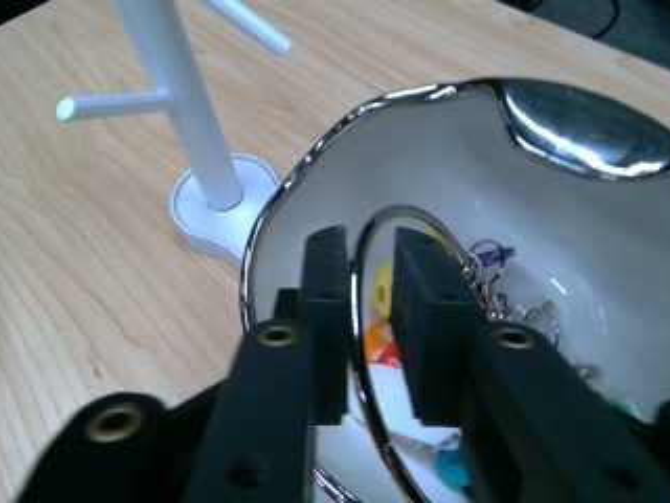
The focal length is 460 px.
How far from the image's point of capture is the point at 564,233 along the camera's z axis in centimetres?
15.8

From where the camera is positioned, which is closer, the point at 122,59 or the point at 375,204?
the point at 375,204

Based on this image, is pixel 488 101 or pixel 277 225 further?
pixel 277 225

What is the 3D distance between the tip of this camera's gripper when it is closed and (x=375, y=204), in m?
0.062

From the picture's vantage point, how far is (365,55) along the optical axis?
1.028 ft

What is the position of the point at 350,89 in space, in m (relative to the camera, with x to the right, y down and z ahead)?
(0.010, -0.106, 0.297)

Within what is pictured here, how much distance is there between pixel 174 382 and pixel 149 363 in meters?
0.016

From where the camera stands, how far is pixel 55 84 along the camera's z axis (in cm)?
32.7

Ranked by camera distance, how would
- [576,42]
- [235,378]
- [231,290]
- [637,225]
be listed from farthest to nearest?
[576,42]
[231,290]
[637,225]
[235,378]

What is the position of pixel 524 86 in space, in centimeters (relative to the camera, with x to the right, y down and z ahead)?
(4.6, -4.0, 11.0)

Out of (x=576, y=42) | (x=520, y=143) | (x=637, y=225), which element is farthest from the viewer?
(x=576, y=42)

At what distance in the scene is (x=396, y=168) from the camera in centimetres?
16.0

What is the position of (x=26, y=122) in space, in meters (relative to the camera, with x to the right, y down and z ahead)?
(-0.213, -0.089, 0.309)

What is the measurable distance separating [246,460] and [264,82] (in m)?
0.295

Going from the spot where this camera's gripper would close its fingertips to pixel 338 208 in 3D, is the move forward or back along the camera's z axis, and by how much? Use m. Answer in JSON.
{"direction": "forward", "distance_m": 0.048}

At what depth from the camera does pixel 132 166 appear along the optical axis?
0.276 metres

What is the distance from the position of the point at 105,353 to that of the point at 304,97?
192 millimetres

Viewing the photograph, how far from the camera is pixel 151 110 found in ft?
0.551

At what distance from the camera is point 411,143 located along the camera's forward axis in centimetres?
15.2

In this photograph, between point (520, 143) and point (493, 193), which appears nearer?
point (520, 143)

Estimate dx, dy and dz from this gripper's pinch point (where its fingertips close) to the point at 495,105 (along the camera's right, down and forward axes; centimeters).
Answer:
(3.2, -4.5, 0.2)

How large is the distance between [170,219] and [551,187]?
0.629 feet

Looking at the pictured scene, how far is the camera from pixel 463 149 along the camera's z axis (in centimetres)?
15.4

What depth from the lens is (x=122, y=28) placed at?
359 millimetres

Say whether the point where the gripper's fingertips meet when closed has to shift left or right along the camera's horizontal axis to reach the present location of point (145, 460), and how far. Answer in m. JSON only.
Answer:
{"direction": "left", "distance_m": 0.031}

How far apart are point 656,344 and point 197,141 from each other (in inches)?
7.19

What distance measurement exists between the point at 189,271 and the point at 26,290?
0.292 ft
